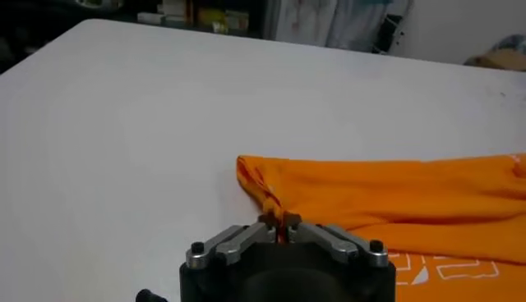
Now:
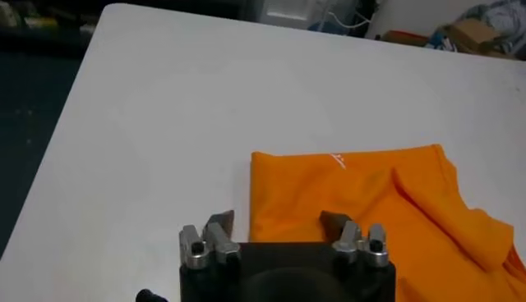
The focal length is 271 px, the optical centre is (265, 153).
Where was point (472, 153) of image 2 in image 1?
[404, 142]
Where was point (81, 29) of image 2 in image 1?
hidden
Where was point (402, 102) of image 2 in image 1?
[339, 97]
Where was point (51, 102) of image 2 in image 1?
hidden
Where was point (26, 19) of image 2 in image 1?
hidden
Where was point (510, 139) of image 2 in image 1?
[465, 135]
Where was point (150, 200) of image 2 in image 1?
[21, 146]
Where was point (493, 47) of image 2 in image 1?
out of view
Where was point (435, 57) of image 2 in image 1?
[406, 66]
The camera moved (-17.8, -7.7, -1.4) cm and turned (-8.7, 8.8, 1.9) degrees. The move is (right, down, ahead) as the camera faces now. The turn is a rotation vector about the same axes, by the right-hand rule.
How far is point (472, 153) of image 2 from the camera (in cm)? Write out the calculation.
In image 1: (404, 142)
Lens distortion: small
Corrected for the turn = (404, 142) rotated by (8.7, -8.8, -1.9) degrees = (356, 98)
Parallax in x = 356 - 472 = -116 px
Pixels from centre = 356 - 265 = 91 px
Depth = (focal length * move right - pixels from centre * move ahead) / parallax = (271 * (-17.8) - 91 * (-1.4)) / (-116) = (-4823.8 - (-127.4)) / (-116) = -4696.4 / (-116) = 40.5 cm
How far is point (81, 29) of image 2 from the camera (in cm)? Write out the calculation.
In image 1: hidden, so can't triangulate
Estimated depth ~ 148.0 cm
